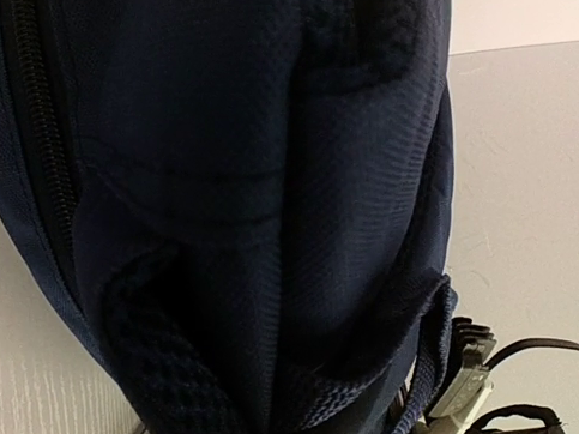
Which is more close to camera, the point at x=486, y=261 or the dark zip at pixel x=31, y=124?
dark zip at pixel x=31, y=124
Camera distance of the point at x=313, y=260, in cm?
7.0
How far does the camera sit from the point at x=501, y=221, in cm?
73.2
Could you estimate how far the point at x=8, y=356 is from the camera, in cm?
13.7
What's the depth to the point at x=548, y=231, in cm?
68.7
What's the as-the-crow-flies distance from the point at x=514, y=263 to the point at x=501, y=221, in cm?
8.6
